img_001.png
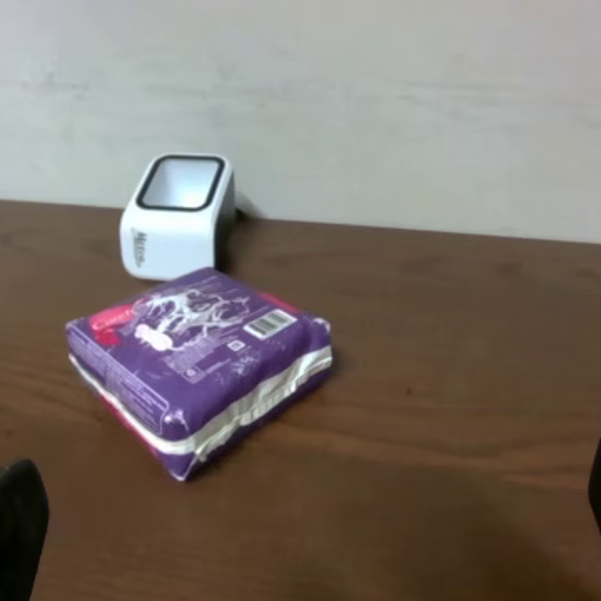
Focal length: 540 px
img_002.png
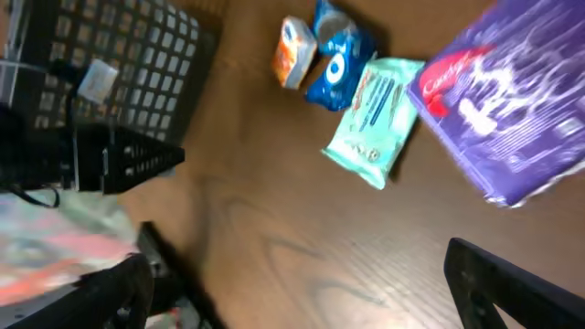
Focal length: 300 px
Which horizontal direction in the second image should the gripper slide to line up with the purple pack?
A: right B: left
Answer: A: right
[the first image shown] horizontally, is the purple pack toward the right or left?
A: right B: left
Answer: B: left
